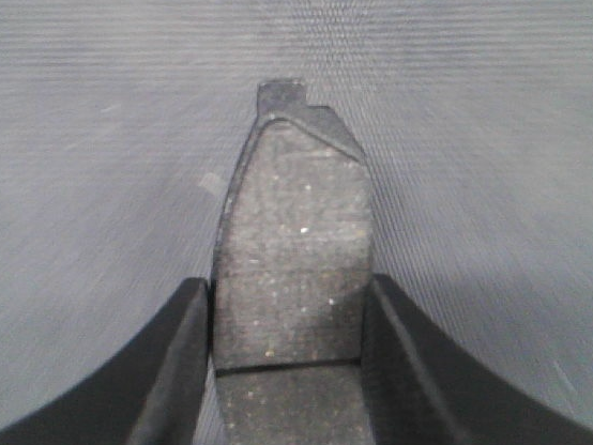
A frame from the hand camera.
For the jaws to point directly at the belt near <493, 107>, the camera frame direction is up.
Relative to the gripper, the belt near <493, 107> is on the right.
